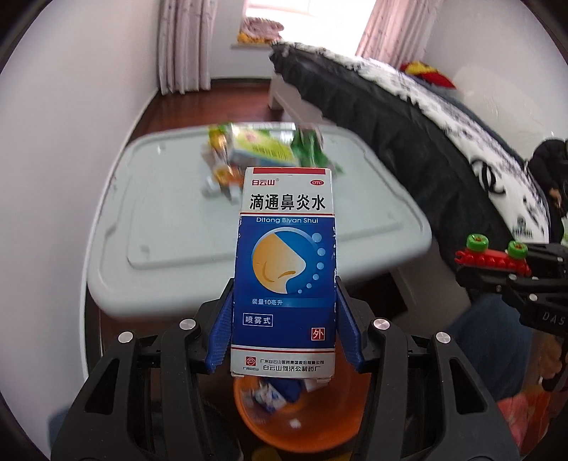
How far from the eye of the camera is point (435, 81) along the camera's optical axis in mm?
1505

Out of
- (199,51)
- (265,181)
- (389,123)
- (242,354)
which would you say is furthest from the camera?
(199,51)

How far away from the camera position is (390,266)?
0.338 meters

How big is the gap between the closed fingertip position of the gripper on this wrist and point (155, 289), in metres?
0.204

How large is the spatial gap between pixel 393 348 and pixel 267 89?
2240 millimetres

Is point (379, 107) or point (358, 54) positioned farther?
point (358, 54)

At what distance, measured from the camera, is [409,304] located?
549 millimetres

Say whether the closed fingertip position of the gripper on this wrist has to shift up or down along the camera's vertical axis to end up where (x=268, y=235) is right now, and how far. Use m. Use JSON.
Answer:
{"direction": "up", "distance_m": 0.032}

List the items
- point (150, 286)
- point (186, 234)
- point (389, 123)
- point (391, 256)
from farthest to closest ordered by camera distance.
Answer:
point (389, 123) → point (391, 256) → point (186, 234) → point (150, 286)

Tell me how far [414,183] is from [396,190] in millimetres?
69

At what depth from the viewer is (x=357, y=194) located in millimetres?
430

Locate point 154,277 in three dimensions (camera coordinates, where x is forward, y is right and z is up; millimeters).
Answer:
(249, -175, -62)

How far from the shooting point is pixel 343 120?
66.6 cm

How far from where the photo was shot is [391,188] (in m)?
0.464

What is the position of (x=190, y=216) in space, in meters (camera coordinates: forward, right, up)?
(0.322, -0.152, 0.022)

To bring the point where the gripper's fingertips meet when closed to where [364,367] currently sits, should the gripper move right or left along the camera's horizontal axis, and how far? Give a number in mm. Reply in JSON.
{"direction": "right", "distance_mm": 28}

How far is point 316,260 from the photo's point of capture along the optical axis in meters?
0.104

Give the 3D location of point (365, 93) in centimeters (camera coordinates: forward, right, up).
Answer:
(56.2, 25.0, 43.5)

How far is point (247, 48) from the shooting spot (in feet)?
4.873

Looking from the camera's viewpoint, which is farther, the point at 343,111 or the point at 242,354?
the point at 343,111

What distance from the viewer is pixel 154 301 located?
229 millimetres

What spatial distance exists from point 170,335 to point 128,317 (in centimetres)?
23.1

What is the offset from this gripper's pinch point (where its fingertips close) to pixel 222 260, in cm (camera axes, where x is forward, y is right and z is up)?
(15.6, -8.7, -0.6)

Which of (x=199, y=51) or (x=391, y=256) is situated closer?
(x=391, y=256)

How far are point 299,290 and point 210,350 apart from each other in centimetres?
4.9

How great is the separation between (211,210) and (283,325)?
28.1 centimetres

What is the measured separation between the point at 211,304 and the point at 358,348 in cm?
6.4
